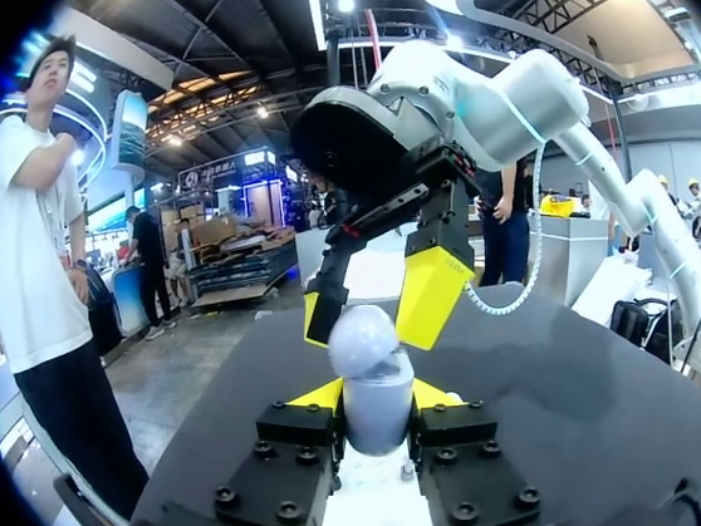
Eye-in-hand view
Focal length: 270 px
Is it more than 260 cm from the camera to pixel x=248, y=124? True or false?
True.
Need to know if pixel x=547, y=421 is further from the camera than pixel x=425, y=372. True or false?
False.
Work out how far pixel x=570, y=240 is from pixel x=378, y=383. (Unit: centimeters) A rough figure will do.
181 cm.
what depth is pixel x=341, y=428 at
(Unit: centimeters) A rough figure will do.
8 cm.
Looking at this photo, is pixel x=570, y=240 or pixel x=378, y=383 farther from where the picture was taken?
Pixel x=570, y=240.
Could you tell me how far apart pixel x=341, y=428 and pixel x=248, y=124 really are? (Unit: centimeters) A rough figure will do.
619 cm.
